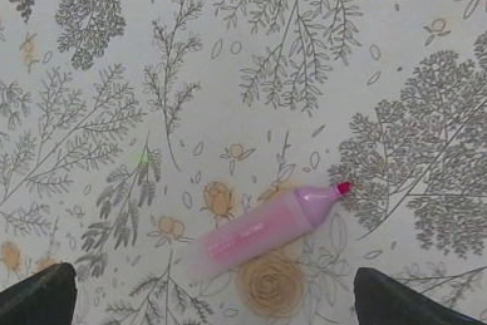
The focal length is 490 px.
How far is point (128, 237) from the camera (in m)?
0.31
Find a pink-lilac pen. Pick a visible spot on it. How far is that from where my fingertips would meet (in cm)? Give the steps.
Where the fingertips would meet: pixel (214, 277), depth ≈ 14.9 cm
Pink-lilac pen: pixel (294, 213), depth ≈ 24.8 cm
Ahead = object depth − fingertip depth = 24.8 − 14.9 = 9.9 cm
Right of the fingertips ≈ 3.9 cm
Down from the fingertips ≈ -2.0 cm
Total distance = √(ahead² + right² + down²) = √(9.9² + 3.9² + (-2.0)²) = 10.8 cm
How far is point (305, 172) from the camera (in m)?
0.26
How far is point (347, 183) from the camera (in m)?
0.24
